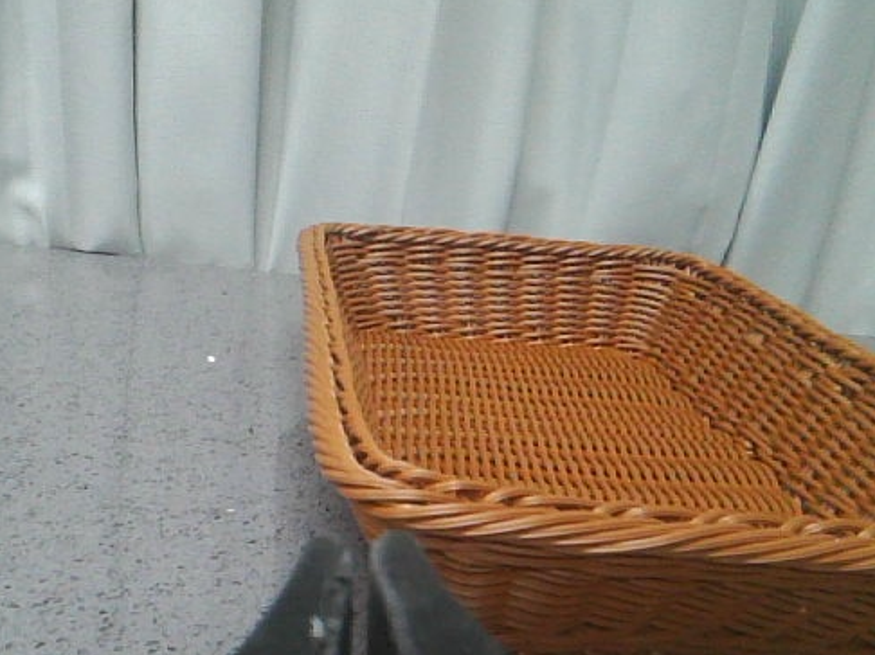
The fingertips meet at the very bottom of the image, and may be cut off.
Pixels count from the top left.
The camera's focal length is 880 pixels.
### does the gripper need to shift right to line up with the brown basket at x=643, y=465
Yes.

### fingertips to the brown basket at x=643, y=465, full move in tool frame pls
0.124 m right, 0.091 m down, 0.243 m forward.

